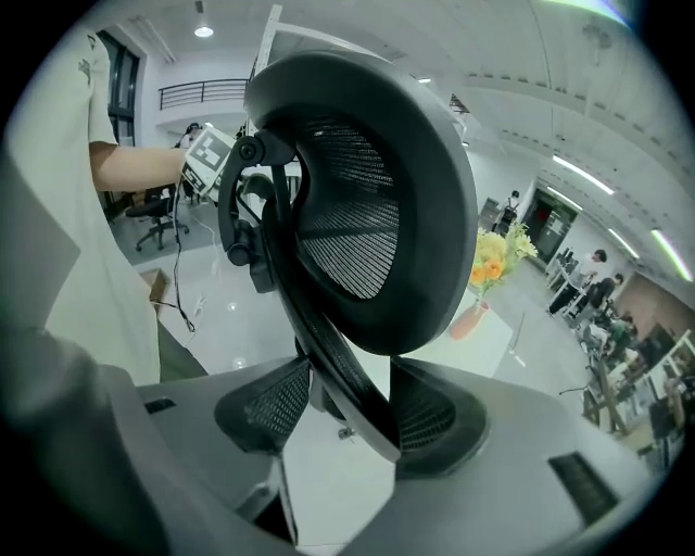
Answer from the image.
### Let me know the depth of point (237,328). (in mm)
Its depth is about 1088 mm.

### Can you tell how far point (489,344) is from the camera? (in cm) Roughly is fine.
Its depth is about 43 cm.

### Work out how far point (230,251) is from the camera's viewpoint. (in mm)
About 217 mm from the camera.

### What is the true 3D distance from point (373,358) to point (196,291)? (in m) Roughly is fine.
1.70 m

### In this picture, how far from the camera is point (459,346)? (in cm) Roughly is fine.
I'd say 42 cm.

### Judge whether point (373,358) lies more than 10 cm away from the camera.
Yes.

